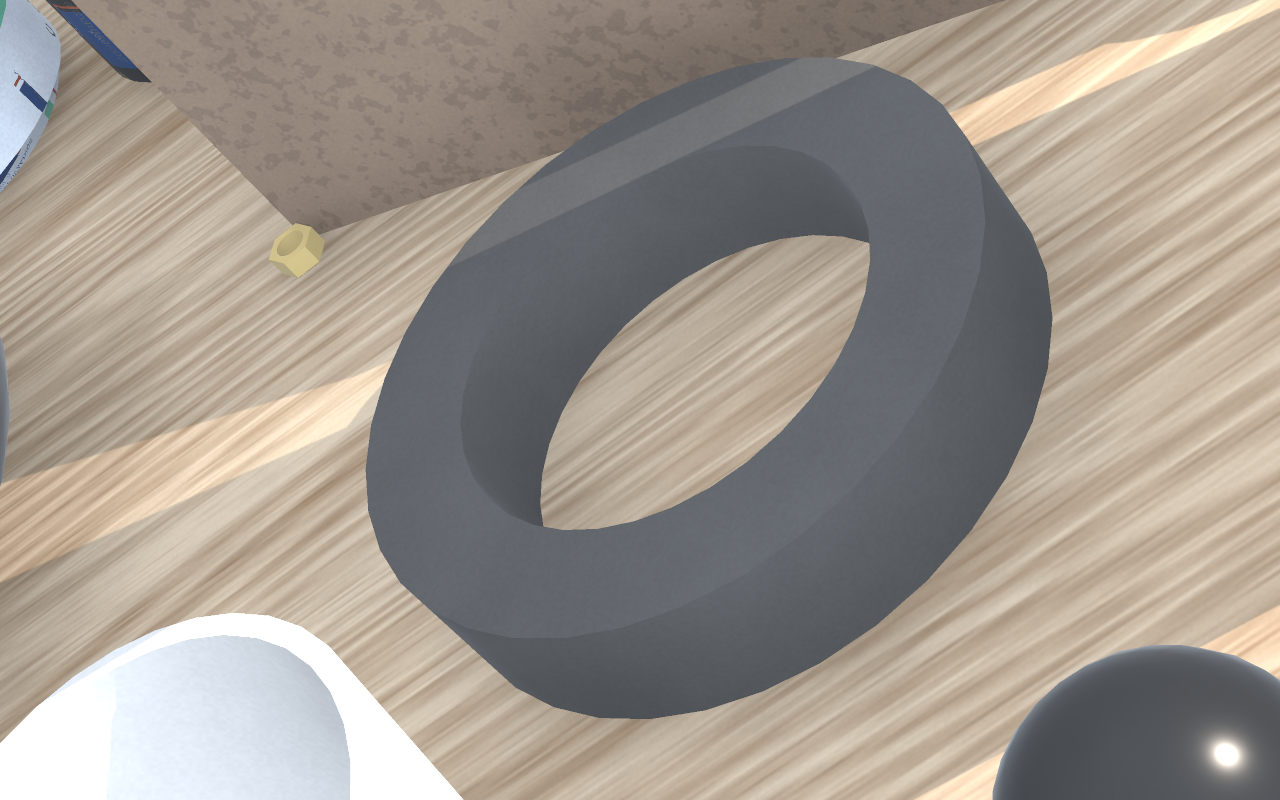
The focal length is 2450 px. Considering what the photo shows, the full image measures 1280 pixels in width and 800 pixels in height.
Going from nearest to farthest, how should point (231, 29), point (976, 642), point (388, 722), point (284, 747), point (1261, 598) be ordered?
point (388, 722) → point (284, 747) → point (1261, 598) → point (976, 642) → point (231, 29)

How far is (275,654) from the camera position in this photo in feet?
0.927

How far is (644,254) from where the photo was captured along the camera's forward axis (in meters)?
0.428

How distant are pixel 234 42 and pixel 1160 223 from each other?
185mm

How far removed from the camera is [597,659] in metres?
0.363

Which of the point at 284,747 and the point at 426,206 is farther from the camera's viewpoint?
the point at 426,206

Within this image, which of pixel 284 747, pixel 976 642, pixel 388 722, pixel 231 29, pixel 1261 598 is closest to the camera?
pixel 388 722

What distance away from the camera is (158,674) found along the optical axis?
0.964 ft

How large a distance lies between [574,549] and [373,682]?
62mm

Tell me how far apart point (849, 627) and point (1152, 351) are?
2.40 inches

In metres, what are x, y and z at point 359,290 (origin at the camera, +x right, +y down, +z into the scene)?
(-0.056, -0.022, 0.487)

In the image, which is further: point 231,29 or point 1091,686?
point 231,29

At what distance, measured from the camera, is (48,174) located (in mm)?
588

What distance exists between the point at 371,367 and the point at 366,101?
52 millimetres

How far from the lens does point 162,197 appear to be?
1.811ft

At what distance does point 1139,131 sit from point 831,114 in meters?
0.049

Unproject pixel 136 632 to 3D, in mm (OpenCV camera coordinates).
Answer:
(-94, 44, 459)

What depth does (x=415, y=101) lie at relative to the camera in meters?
0.472

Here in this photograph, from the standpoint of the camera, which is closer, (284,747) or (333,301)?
(284,747)

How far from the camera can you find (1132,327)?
1.212 feet

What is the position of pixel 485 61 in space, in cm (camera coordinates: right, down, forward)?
(-2.9, -6.4, 46.1)

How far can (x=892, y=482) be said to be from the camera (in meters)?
0.350

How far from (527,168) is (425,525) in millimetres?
111
